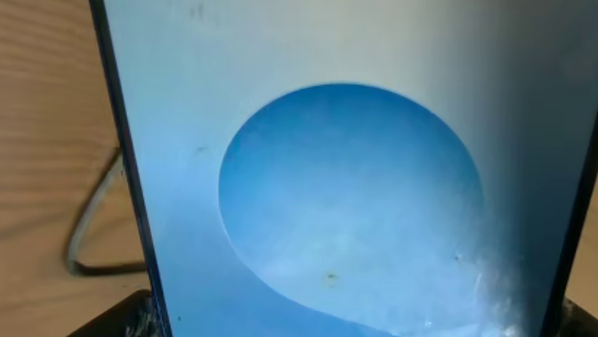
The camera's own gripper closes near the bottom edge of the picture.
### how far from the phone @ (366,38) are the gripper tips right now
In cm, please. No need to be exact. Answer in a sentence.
The gap between the jaw tips and the phone is about 6 centimetres.

